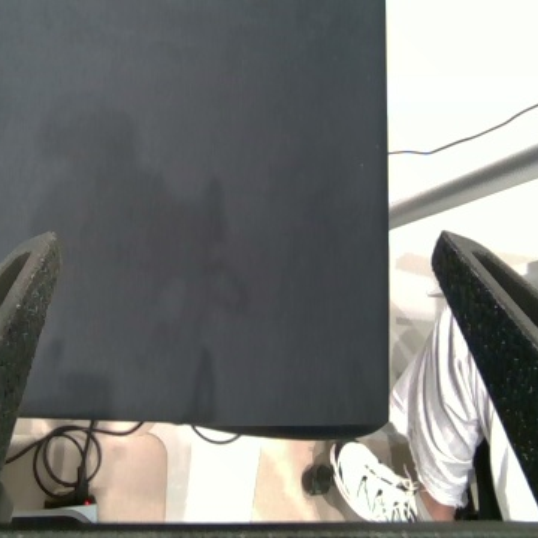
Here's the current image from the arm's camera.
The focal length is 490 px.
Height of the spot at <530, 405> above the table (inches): 10.4
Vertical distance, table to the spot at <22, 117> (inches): 0.0
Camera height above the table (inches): 13.1
